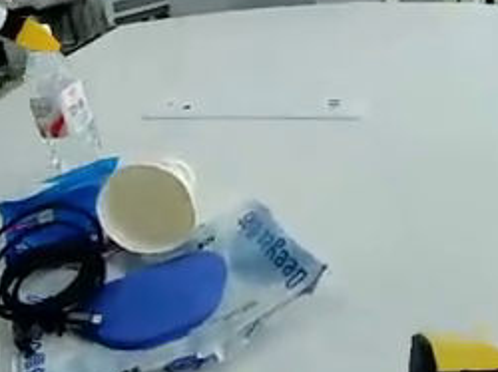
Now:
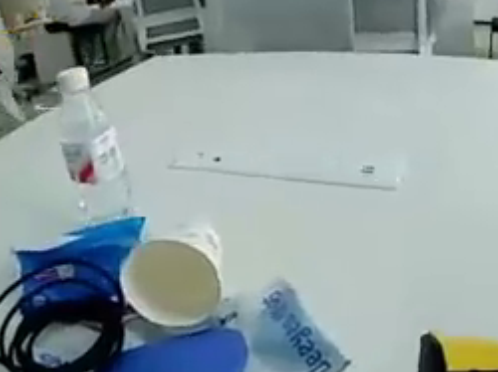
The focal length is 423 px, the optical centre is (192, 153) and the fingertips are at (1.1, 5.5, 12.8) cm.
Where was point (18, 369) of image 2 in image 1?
[5, 309]
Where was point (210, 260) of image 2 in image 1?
[182, 183]
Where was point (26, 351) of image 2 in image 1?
[12, 293]
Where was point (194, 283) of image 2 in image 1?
[168, 208]
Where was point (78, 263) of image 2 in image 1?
[57, 207]
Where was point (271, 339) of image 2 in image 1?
[248, 255]
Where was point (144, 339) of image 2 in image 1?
[125, 270]
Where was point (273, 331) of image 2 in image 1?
[249, 248]
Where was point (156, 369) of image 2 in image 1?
[138, 296]
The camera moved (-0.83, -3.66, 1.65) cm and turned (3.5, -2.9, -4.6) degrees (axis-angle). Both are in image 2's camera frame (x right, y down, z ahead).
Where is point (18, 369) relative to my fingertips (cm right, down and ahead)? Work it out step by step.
In image 1: (5, 309)
Lens distortion: too large to triangulate
Depth ≈ 27.3 cm
Right of the camera ≈ -13.3 cm
Down from the camera ≈ 16.5 cm
From the fingertips = (right, down, depth) - fingertips = (-13.3, 16.5, 27.3) - (1.1, 5.5, 12.8) = (-14.4, 11.0, 14.5) cm
Would the fingertips close on that exact spot? no
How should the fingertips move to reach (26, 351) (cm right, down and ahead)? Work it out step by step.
In image 1: (12, 293)
Lens distortion: too large to triangulate
Depth ≈ 30.0 cm
Right of the camera ≈ -13.6 cm
Down from the camera ≈ 16.2 cm
From the fingertips = (right, down, depth) - fingertips = (-13.6, 16.2, 30.0) - (1.1, 5.5, 12.8) = (-14.7, 10.7, 17.2) cm
Would the fingertips close on that exact spot? no
